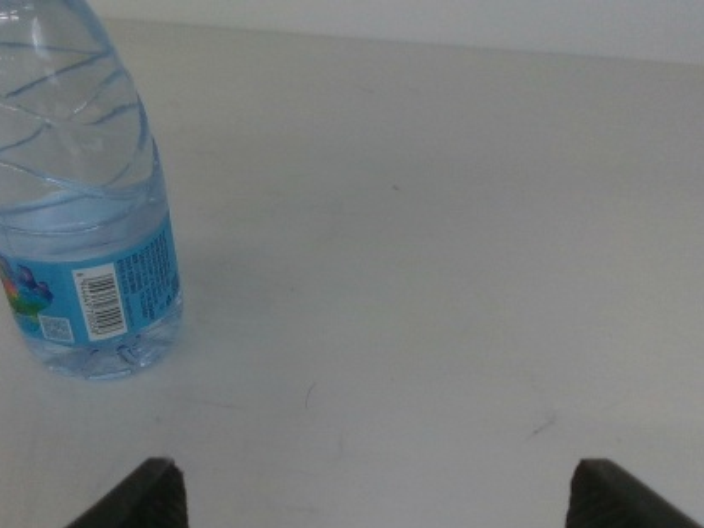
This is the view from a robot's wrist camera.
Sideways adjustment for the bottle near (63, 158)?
3.7 in to the left, approximately.
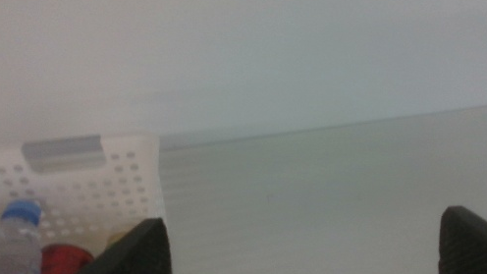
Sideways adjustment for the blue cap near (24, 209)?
10.5 in to the left, approximately.
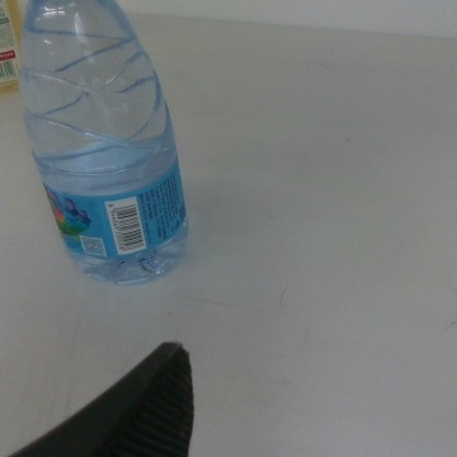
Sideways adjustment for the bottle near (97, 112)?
3.7 in to the left, approximately.
